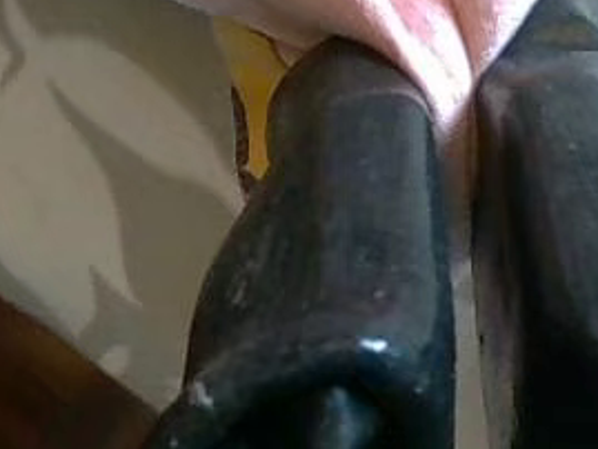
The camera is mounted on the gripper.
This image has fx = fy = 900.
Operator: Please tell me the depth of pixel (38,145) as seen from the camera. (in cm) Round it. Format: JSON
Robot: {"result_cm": 15}
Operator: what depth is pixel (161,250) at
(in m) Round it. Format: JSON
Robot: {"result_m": 0.15}
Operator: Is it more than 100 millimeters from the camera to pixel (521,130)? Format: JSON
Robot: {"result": false}
